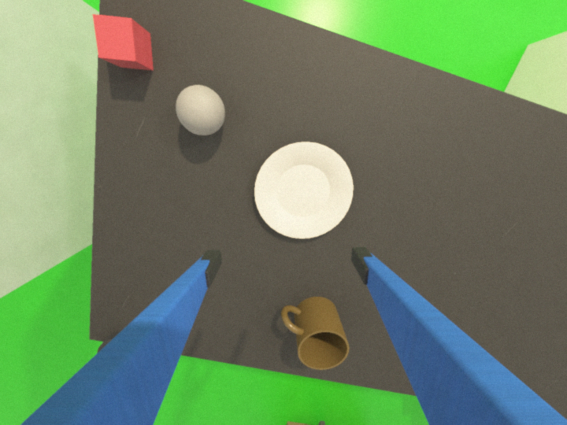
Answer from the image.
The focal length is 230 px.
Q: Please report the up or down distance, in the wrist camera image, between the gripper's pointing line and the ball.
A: up 3.2 inches
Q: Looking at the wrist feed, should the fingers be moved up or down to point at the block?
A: up
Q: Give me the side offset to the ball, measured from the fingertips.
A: left 3.7 inches
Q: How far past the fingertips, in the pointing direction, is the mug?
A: 8.6 inches
